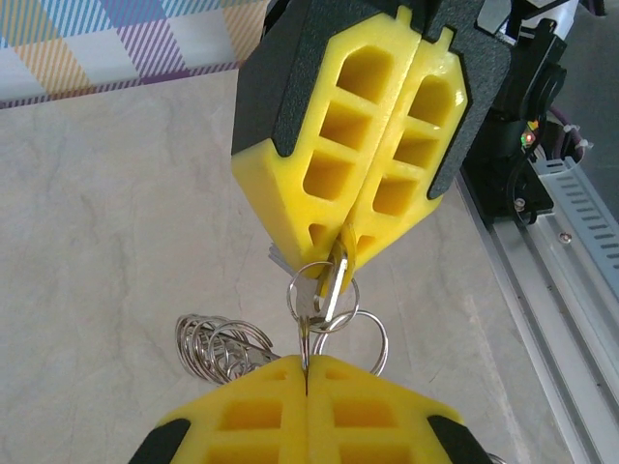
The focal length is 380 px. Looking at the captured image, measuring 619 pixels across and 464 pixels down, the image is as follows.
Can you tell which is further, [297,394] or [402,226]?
[402,226]

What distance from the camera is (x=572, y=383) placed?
0.290 m

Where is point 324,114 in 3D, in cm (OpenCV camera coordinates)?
(0.4, -2.5, 8.0)

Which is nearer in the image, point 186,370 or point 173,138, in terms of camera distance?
point 186,370

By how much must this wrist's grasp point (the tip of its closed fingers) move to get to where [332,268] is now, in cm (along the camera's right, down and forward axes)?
(0.6, -2.6, 0.2)

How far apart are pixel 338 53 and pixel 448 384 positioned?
11.63 inches

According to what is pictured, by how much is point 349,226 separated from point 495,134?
35.3 cm

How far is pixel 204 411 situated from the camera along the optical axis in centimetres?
6.6

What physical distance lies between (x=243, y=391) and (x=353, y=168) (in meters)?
0.053

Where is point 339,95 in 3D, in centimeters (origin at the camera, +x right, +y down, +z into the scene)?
(0.8, -2.9, 8.0)

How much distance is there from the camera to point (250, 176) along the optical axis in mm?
94

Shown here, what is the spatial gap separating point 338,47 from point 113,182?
49.6cm

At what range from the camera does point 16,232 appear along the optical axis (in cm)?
46.7

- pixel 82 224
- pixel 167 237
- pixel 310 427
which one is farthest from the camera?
pixel 82 224

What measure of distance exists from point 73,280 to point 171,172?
0.568 feet

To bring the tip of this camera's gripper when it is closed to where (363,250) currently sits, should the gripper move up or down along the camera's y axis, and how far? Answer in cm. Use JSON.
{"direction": "up", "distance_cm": 3.1}

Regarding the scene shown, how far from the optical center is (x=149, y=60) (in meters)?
0.649

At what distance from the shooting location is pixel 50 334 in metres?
0.377

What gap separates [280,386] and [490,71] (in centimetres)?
8.5

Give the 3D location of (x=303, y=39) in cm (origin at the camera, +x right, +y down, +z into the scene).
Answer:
(0.0, -3.7, 7.3)

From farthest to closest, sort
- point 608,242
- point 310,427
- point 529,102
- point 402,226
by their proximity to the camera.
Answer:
point 608,242 > point 529,102 > point 402,226 > point 310,427

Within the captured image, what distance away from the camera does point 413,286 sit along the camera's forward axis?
1.163 feet

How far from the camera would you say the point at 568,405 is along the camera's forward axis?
281mm

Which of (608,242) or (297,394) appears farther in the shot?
(608,242)

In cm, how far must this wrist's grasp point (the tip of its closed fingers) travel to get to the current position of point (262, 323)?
26.8

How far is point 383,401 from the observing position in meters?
0.070

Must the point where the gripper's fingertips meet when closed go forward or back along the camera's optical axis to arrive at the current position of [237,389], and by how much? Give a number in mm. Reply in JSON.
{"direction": "back", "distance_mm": 19}
